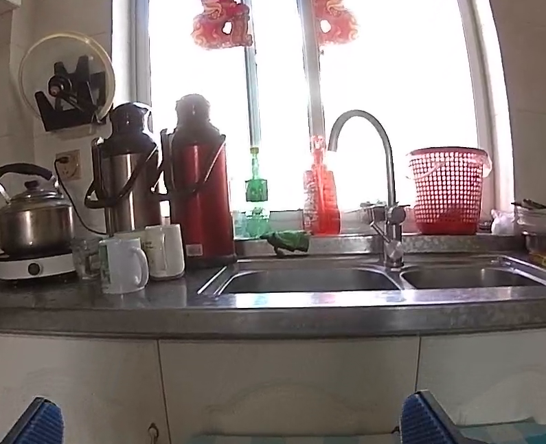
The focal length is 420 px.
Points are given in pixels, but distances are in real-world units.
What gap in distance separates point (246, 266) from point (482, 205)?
73.2cm

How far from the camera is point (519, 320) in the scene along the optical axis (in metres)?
0.56

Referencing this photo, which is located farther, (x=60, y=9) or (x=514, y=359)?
(x=60, y=9)

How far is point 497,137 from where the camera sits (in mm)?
1150

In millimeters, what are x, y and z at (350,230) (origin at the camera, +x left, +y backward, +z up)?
(-219, -1180, -21)

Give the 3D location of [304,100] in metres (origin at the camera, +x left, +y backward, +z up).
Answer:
(-0.099, -1.239, 0.367)

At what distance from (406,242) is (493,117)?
0.53 meters

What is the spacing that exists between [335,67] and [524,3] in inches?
26.65

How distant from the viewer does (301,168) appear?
1.25 metres

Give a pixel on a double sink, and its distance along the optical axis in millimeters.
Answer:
(382, 279), 917 millimeters

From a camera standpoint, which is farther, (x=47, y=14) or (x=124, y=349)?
(x=47, y=14)

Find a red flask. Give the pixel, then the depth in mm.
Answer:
(200, 190), 977 mm

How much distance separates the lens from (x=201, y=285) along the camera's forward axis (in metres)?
0.76

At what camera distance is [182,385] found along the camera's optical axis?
2.032ft

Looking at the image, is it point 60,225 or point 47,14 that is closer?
point 60,225

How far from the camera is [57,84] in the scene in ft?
3.32

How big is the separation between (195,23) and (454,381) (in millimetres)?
1232

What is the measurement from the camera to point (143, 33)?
125.4cm

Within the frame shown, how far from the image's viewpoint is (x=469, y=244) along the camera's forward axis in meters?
1.06
